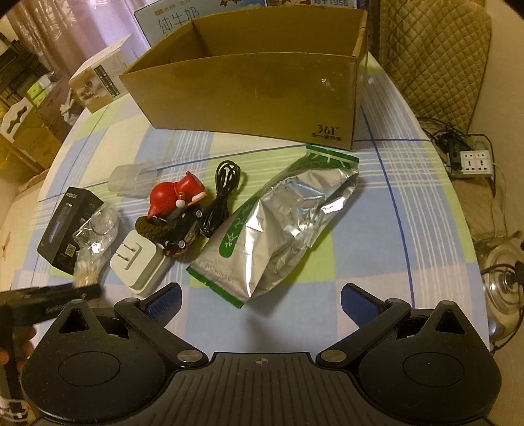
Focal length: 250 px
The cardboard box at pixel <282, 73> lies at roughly 8.3 inches from the camera.
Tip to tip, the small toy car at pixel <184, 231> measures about 2.5 inches.
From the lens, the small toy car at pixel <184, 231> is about 9.8 inches away.
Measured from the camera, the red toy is 10.2 inches away.
